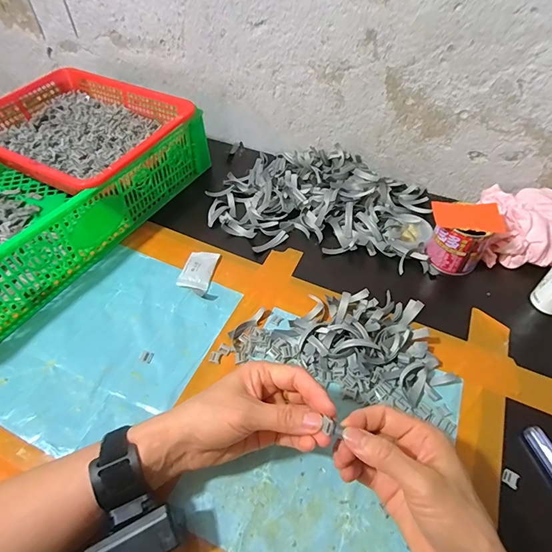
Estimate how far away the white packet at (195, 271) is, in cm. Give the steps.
Edges: (217, 253), (198, 295)
Real size ≈ 6.1 cm
Size in the image = sqrt((217 - 198)^2 + (295 - 253)^2) = 46 px
Focal length ≈ 380 px
Depth = focal length * real size / size in the image = 380 * 6.1 / 46 = 50.4 cm
